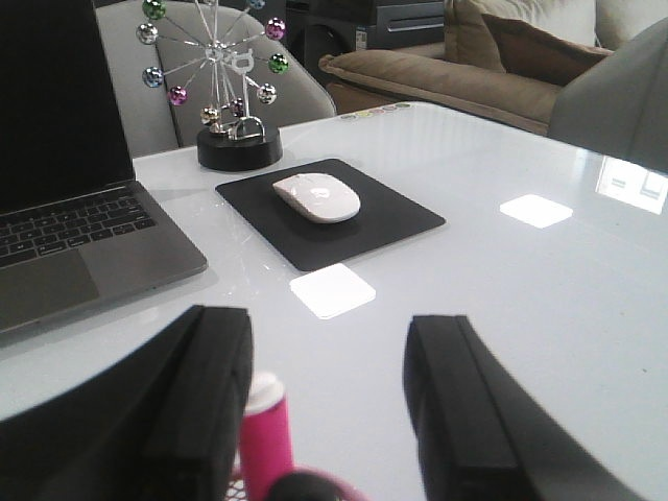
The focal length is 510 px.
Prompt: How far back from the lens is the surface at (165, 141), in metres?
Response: 0.828 metres or so.

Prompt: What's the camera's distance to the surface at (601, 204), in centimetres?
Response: Looks like 53.1 centimetres.

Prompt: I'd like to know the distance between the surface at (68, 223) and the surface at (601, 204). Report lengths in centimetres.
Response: The distance is about 52.4 centimetres.

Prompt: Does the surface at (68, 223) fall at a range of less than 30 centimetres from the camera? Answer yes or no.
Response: No

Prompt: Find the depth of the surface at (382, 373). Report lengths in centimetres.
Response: It's roughly 32.7 centimetres from the lens.

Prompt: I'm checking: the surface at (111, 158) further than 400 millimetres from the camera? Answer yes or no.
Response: Yes

